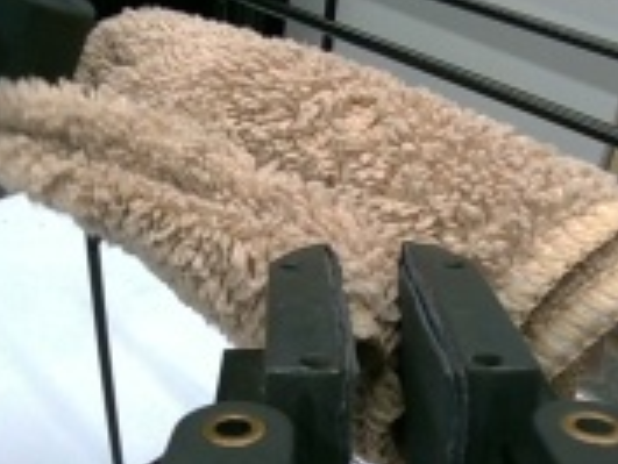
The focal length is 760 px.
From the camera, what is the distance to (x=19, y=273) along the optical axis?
1.722 feet

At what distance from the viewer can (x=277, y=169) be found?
125mm

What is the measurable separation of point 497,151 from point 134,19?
0.337ft

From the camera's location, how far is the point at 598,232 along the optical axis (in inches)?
3.50

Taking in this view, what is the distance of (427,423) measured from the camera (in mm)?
81

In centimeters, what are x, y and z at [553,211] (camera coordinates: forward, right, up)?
(9.2, 3.0, 0.2)

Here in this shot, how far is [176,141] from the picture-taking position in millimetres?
137

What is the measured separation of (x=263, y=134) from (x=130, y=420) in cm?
33.1

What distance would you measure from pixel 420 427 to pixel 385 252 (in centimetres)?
2.5

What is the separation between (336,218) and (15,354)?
15.99 inches

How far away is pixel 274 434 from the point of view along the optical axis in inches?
2.59

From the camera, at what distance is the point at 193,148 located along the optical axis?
0.14 meters

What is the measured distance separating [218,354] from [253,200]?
36.4 centimetres

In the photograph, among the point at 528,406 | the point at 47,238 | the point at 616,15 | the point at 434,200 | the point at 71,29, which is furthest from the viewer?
the point at 616,15

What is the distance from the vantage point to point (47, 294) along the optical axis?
509mm

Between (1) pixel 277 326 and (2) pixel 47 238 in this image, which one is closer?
(1) pixel 277 326

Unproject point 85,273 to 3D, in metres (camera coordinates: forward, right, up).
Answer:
(0.530, -0.157, -0.030)

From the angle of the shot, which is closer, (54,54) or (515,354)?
(515,354)

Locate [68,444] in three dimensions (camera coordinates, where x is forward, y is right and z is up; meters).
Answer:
(0.408, -0.132, -0.116)

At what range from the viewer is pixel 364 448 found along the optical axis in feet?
0.30

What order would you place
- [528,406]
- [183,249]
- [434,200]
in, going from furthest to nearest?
[183,249] → [434,200] → [528,406]

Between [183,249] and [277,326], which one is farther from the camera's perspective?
[183,249]
